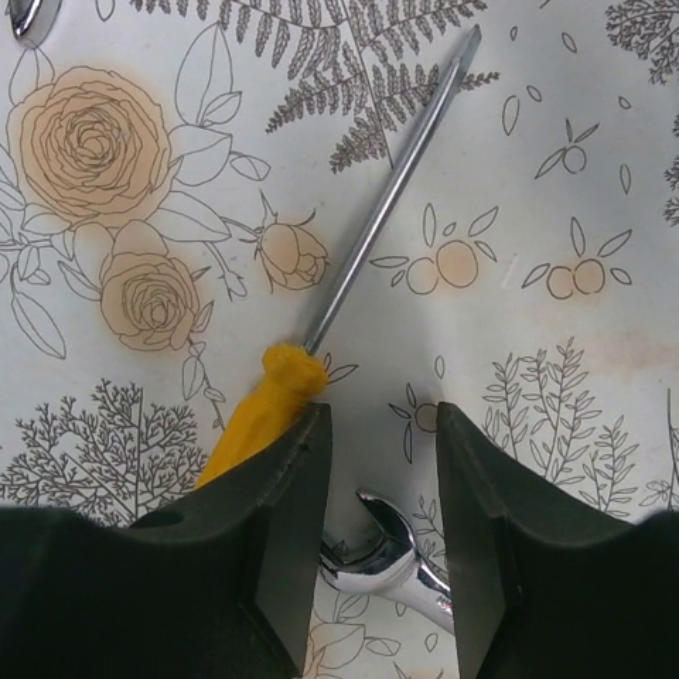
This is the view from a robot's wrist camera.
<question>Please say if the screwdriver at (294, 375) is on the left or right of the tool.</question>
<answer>left</answer>
